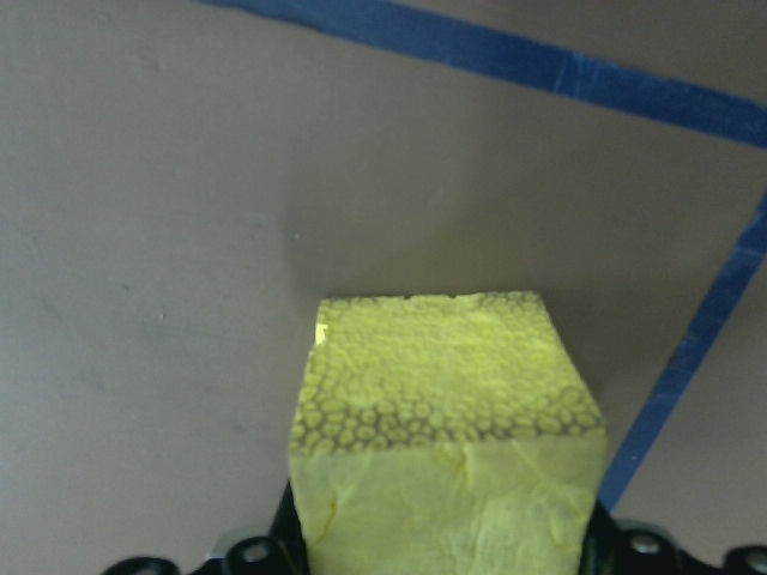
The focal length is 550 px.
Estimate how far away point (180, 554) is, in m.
0.201
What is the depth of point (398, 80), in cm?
12.8
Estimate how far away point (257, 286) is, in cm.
15.1
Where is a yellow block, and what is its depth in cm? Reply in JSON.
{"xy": [446, 437], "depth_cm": 10.4}
